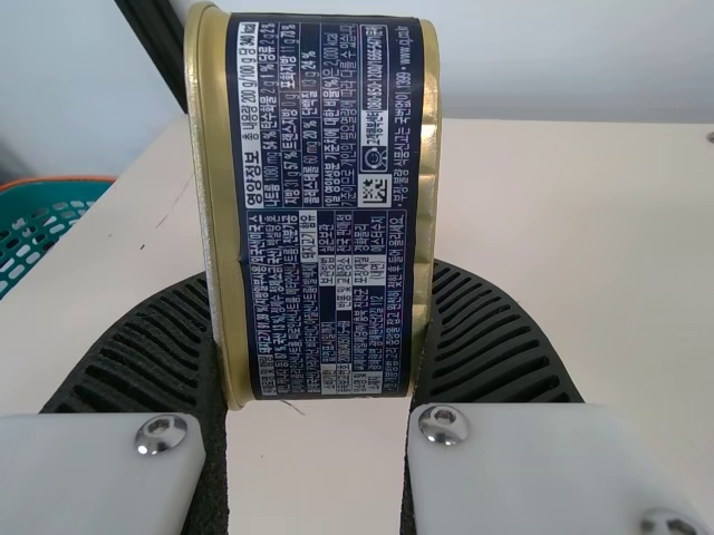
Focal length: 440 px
### Please tell me the depth of the point at 164,117 as seen from the camera.
66.4cm

### Please tell me the depth of the point at 508,101 as seen from the camera.
44.5cm

### Please tell me the depth of the point at 73,434 as seen from the camera.
6.1cm

